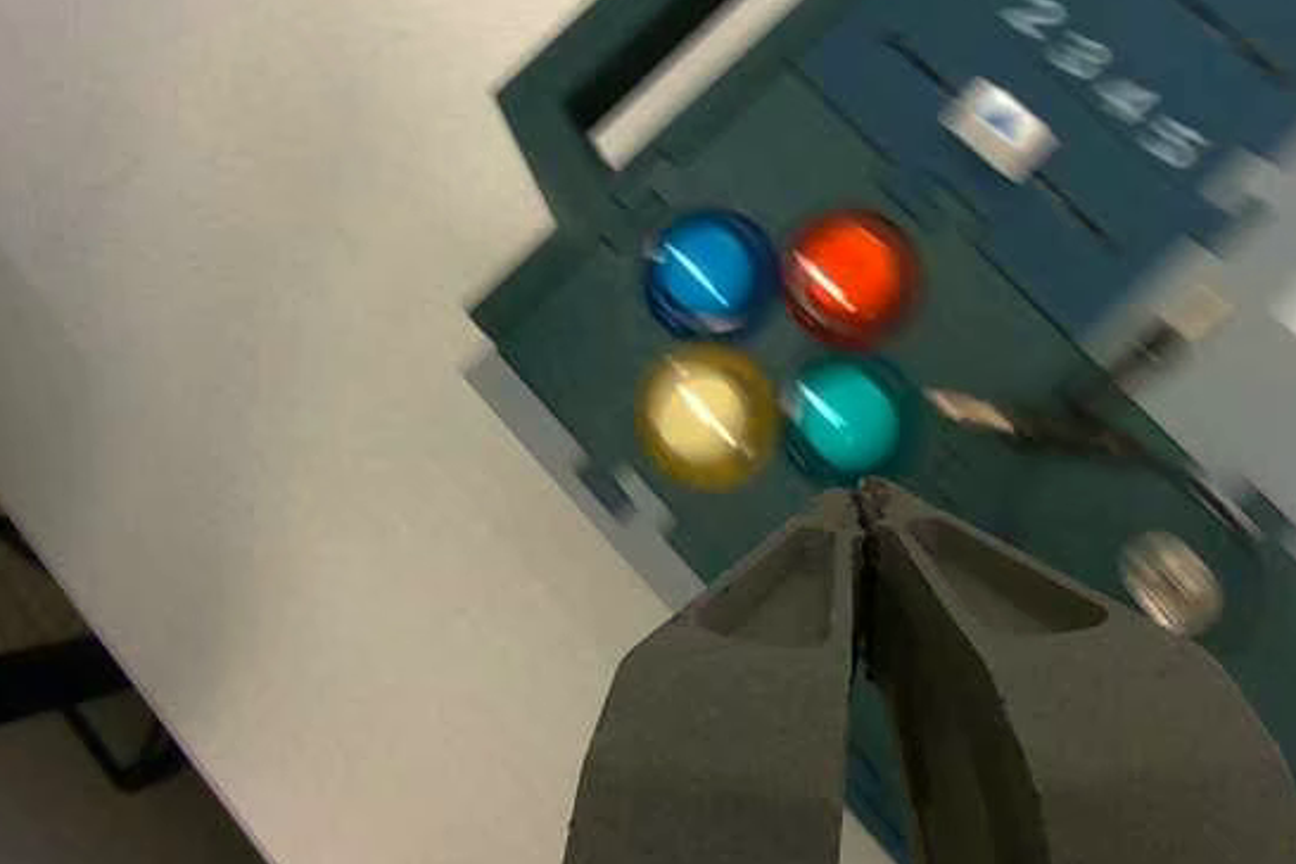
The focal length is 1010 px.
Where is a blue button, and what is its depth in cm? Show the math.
Position in the image: (713, 271)
Endpoints: (646, 275), (777, 275)
Size in the image = 777 − 646 = 131 px
Physical size ≈ 3.0 cm
Distance = focal length × physical size ÷ size in the image = 1010 × 3.0 ÷ 131 = 23.1 cm
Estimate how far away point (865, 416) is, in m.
0.224
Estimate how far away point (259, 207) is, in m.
0.349
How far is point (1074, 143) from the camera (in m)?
0.235
